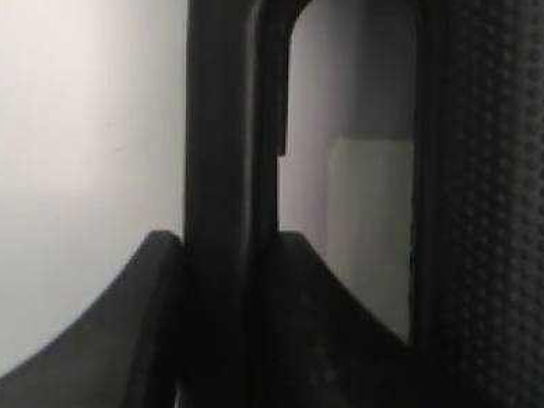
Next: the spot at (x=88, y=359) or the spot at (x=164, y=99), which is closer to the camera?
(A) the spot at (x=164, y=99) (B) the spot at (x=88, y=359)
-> (B)
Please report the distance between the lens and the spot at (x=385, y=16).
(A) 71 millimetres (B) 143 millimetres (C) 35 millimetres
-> (B)
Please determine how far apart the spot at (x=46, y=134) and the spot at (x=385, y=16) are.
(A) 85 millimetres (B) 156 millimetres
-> (A)
